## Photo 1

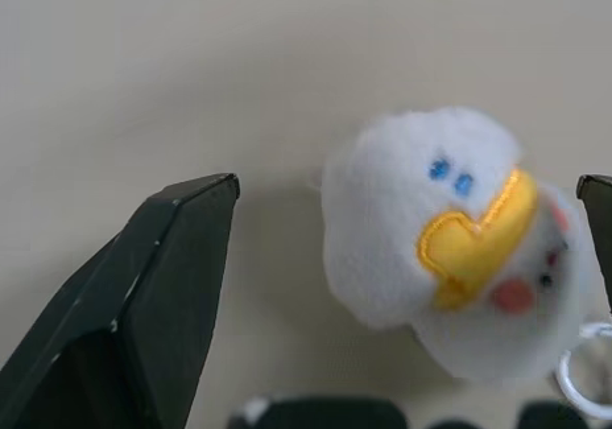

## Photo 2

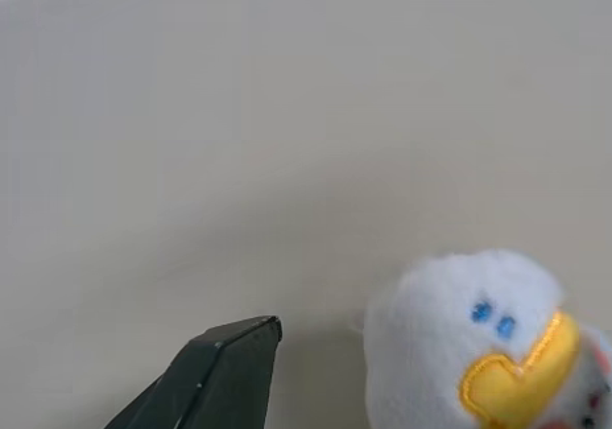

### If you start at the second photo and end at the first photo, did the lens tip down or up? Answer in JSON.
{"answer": "down"}

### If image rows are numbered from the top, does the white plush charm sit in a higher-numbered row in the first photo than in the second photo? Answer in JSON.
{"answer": "no"}

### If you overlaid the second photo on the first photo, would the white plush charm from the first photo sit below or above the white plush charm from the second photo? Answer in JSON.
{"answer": "above"}

